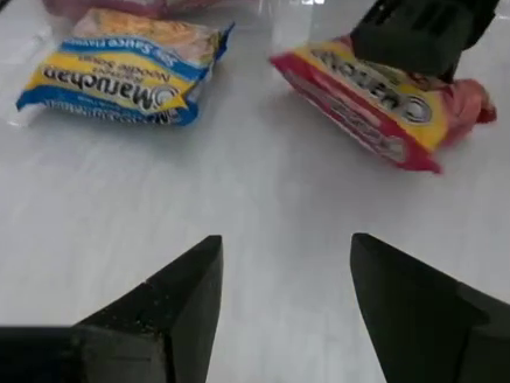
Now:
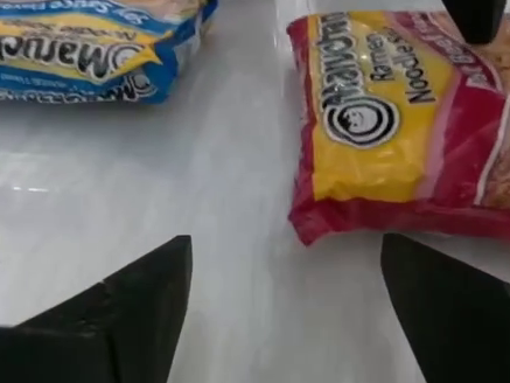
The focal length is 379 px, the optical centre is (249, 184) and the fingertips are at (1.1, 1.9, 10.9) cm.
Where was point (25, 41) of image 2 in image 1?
[98, 79]
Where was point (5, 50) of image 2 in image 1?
[84, 84]
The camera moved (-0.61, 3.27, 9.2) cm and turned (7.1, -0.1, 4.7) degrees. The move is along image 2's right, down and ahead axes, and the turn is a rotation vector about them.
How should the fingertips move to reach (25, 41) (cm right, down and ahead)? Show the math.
Match in image 1: (98, 79)
Lens distortion: small
With the camera's turn undone = (98, 79) rotated by (-7.1, 0.1, -4.7) degrees = (96, 140)
Parallax in y = 140 - 41 = 99 px
Pixels from centre = 140 - 184 = -44 px
Depth = (focal length * move down - pixels from centre * move ahead) / parallax = (379 * 3.27 - (-44) * 9.2) / 99 = (1239.33 - (-404.8)) / 99 = 1644.13 / 99 = 16.6 cm
Right of the camera ≈ -9.9 cm
Down from the camera ≈ -6.4 cm
From the fingertips = (right, down, depth) - fingertips = (-9.9, -6.4, 16.6) - (1.1, 1.9, 10.9) = (-11.0, -8.3, 5.7) cm
Would closing now pinch that exact spot? no
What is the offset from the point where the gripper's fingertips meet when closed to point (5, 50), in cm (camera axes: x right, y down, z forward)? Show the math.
Match in image 1: (84, 84)
Lens distortion: small
With the camera's turn undone = (84, 84) rotated by (-7.1, 0.1, -4.7) degrees = (83, 146)
Parallax in y = 146 - 50 = 96 px
Pixels from centre = 146 - 184 = -38 px
Depth = (focal length * move down - pixels from centre * move ahead) / parallax = (379 * 3.27 - (-38) * 9.2) / 96 = (1239.33 - (-349.6)) / 96 = 1588.93 / 96 = 16.6 cm
Right of the camera = (x - centre x) * depth / focal length = (5 - 249) * 16.6 / 379 = -10.7 cm
Down from the camera = (y - centre y) * depth / focal length = (50 - 184) * 16.6 / 379 = -5.9 cm
From the fingertips = (right, down, depth) - fingertips = (-10.7, -5.9, 16.6) - (1.1, 1.9, 10.9) = (-11.8, -7.8, 5.7) cm
Would closing now pinch that exact spot? no
